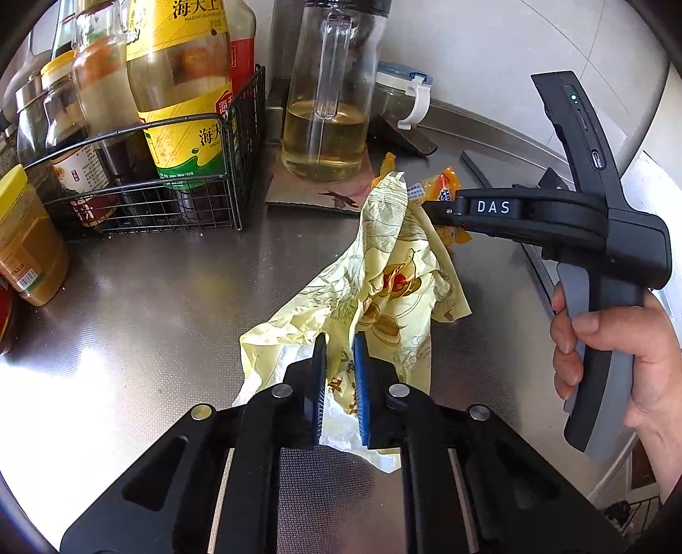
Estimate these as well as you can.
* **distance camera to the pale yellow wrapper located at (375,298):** 12.5 cm
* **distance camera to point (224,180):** 15.1 cm
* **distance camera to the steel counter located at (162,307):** 14.4 cm
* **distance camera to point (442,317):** 15.8 cm
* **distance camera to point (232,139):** 12.7 cm
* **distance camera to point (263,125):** 24.2 cm
